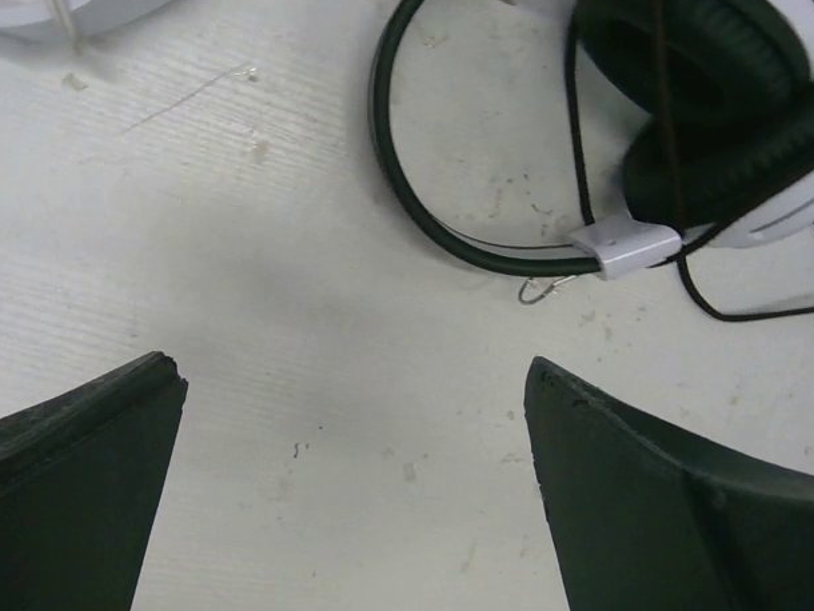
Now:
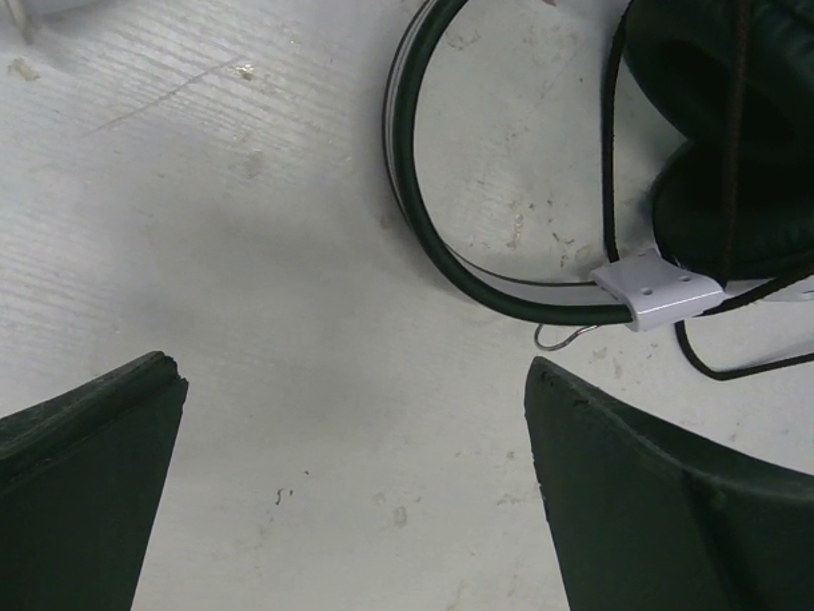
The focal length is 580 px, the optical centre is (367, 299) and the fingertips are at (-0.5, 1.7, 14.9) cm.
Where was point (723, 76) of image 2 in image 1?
[649, 42]
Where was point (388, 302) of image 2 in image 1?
[386, 270]
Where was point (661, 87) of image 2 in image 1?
[616, 66]
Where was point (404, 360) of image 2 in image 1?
[404, 323]
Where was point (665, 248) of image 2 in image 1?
[633, 210]
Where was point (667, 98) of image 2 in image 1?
[623, 75]
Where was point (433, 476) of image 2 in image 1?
[437, 434]
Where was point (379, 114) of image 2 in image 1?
[365, 102]
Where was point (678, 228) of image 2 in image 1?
[638, 187]
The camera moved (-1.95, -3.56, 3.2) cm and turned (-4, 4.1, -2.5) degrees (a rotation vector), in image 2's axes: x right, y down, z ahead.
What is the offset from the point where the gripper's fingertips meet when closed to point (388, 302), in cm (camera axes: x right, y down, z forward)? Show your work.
Same point in image 1: (386, 270)
Lens distortion: small
With the camera's turn undone = (386, 270) rotated by (4, -4.1, 2.5) degrees = (347, 229)
Disparity in y = 229 - 302 = -73 px
Pixels from centre = 229 - 299 = -70 px
Depth = (focal length × move down - pixels from centre × move ahead) / disparity = (580 × (-3.56) - (-70) × 3.2) / (-73) = (-2064.8 - (-224)) / (-73) = -1840.8 / (-73) = 25.2 cm
Right of the camera = (x - centre x) × depth / focal length = (388 - 367) × 25.2 / 580 = 0.9 cm
Down from the camera = (y - centre y) × depth / focal length = (302 - 299) × 25.2 / 580 = 0.1 cm
From the fingertips = (right, down, depth) - fingertips = (0.9, 0.1, 25.2) - (-0.5, 1.7, 14.9) = (1.4, -1.6, 10.3) cm
If I closed now, would that point be between the fingertips? no
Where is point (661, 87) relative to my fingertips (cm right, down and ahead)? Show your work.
Same point in image 1: (616, 66)
Lens distortion: small
With the camera's turn undone = (616, 66) rotated by (4, -4.1, 2.5) degrees = (586, 35)
Disparity in x = 586 - 661 = -75 px
Pixels from centre = 586 - 367 = 219 px
Depth = (focal length × move right - pixels from centre × move ahead) / disparity = (580 × (-1.95) - 219 × 3.2) / (-75) = (-1131 - 700.8) / (-75) = -1831.8 / (-75) = 24.4 cm
Right of the camera ≈ 12.5 cm
Down from the camera ≈ -9.0 cm
From the fingertips = (right, down, depth) - fingertips = (12.5, -9.0, 24.4) - (-0.5, 1.7, 14.9) = (13.0, -10.7, 9.5) cm
If I closed now, would that point be between the fingertips? no
